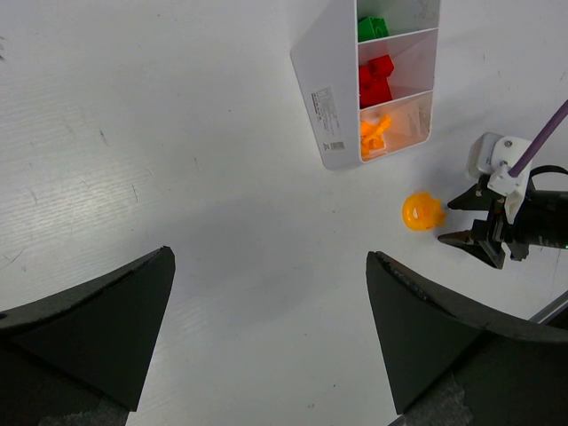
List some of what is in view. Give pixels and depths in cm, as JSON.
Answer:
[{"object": "tray", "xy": [321, 98], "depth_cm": 35.5}]

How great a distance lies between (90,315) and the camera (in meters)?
0.09

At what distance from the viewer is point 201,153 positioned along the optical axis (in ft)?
1.14

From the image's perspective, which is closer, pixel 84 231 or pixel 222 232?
pixel 84 231

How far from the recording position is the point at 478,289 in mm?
492

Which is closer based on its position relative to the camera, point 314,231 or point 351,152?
point 351,152

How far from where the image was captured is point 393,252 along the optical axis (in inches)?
17.16

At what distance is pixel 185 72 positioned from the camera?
0.34 meters

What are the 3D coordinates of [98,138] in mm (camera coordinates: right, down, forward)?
(-167, -70, 314)

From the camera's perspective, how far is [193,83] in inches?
13.54

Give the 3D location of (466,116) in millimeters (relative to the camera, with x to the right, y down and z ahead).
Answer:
(256, -137, 480)

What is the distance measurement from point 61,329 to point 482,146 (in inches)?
13.17

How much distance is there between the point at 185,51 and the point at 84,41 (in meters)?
0.09

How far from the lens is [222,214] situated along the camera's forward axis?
1.168 ft

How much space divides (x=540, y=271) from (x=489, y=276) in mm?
113

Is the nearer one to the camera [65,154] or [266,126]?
[65,154]

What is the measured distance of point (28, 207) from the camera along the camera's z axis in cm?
29.4

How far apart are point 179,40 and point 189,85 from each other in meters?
0.04
